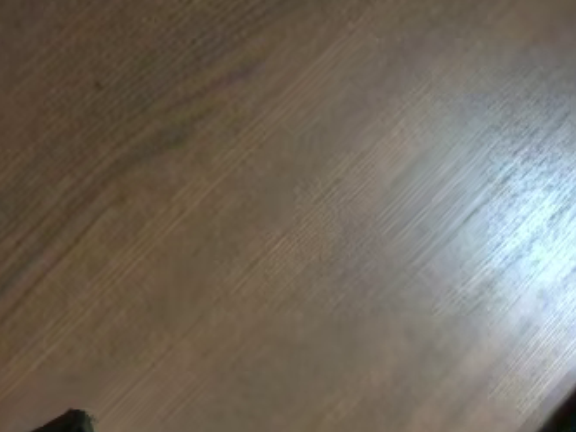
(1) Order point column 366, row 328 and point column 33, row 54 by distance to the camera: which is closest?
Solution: point column 33, row 54
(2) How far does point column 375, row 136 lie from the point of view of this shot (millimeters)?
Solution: 329
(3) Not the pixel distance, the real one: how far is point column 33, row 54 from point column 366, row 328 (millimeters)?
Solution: 232
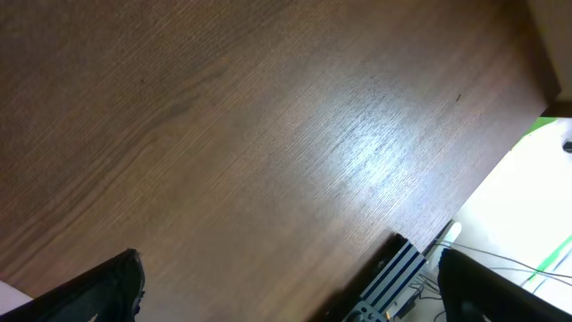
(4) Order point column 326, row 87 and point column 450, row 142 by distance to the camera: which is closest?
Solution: point column 326, row 87
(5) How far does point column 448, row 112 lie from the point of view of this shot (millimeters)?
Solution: 410
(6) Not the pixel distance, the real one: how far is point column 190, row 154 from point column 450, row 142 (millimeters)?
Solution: 364
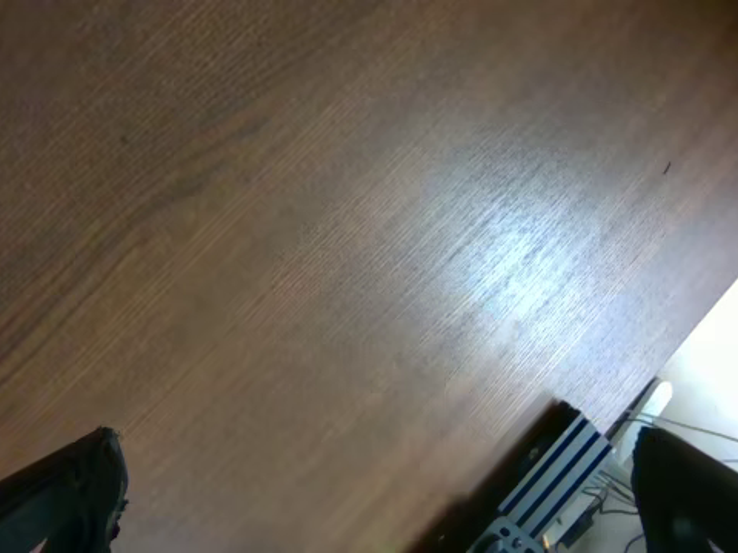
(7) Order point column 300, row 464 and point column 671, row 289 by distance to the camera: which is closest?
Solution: point column 300, row 464
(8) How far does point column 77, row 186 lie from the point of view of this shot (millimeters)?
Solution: 275
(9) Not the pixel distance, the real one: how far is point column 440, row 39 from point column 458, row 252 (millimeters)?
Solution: 145
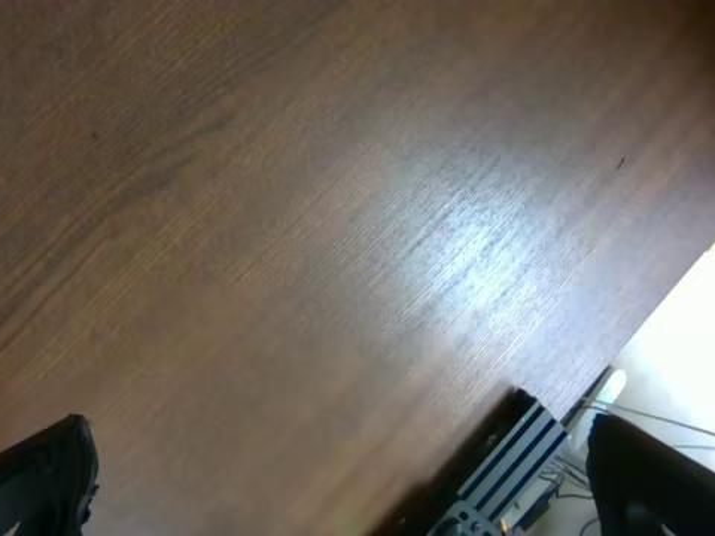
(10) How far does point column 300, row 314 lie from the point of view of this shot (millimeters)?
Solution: 342
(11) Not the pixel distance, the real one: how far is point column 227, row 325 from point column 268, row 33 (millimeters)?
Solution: 189
